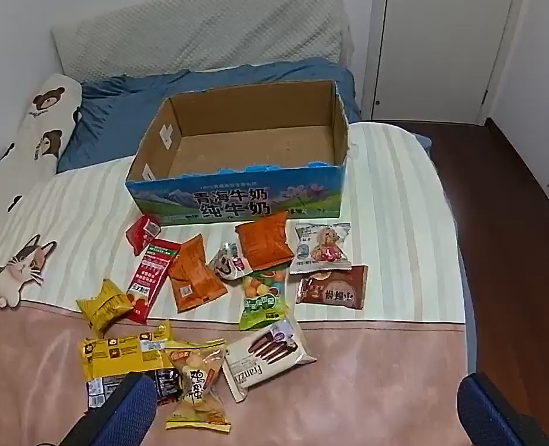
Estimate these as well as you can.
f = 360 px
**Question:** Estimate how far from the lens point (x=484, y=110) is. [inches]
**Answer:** The depth is 81.7in.

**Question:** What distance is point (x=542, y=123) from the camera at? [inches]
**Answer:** Around 61.7in.

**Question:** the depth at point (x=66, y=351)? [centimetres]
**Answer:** About 37.9cm.

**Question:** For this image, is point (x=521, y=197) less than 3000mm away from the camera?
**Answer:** yes

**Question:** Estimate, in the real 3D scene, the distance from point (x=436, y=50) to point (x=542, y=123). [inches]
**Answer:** 28.8in or so.

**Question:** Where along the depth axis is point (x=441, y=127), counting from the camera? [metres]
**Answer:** That's 2.118m.

